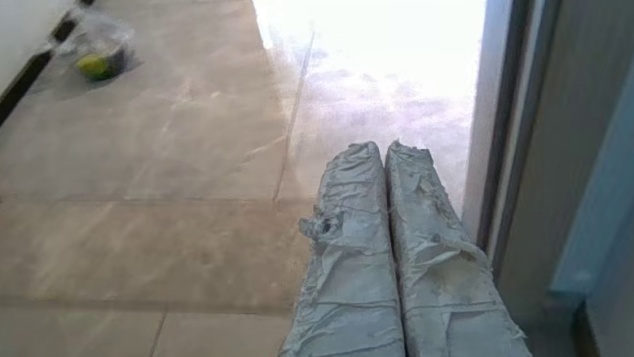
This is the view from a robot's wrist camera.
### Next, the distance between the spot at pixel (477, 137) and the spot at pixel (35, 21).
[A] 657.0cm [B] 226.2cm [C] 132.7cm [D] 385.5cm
[C]

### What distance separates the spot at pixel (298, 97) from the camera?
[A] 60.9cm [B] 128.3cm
[B]

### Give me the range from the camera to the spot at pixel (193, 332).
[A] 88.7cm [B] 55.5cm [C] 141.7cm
[A]

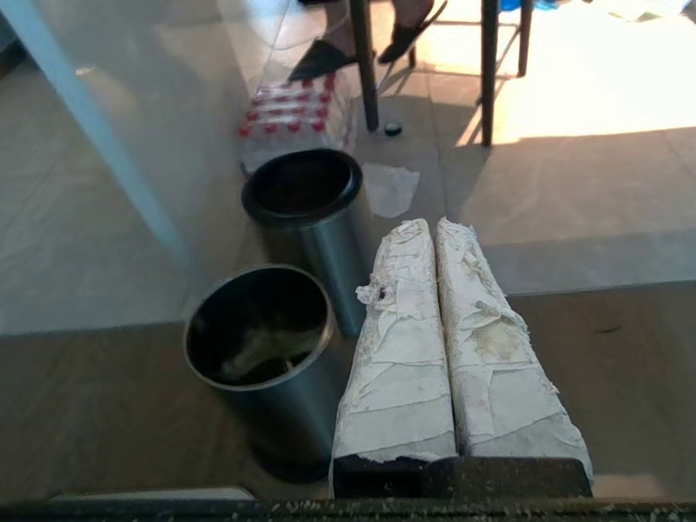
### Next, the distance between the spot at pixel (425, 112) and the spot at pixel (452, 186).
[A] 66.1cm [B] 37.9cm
[B]

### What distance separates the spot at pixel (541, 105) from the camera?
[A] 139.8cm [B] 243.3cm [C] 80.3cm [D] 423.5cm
[A]

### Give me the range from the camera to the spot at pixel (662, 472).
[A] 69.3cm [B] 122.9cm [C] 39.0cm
[A]

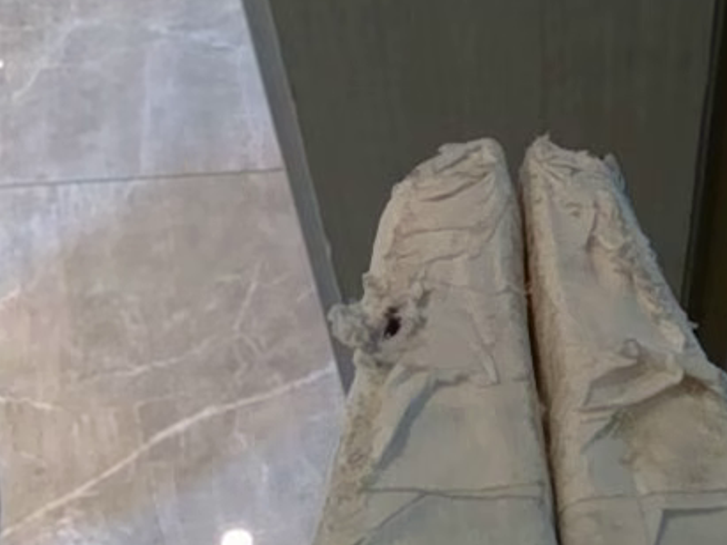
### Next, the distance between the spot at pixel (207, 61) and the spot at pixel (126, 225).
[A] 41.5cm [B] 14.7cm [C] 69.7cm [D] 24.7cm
[D]

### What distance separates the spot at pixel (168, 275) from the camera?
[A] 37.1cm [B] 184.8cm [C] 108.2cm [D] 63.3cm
[C]

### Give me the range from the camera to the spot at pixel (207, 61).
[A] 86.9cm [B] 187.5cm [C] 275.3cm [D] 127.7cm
[D]

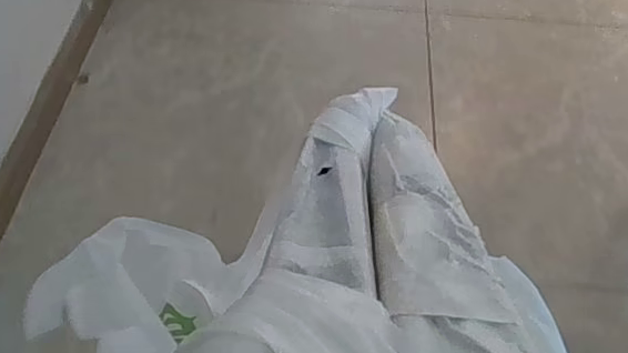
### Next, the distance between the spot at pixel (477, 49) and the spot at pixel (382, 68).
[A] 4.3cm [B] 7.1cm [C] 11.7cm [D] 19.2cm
[D]

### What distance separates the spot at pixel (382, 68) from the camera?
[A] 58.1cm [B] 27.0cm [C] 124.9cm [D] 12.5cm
[C]

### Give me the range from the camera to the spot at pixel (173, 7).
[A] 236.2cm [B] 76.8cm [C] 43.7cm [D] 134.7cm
[D]

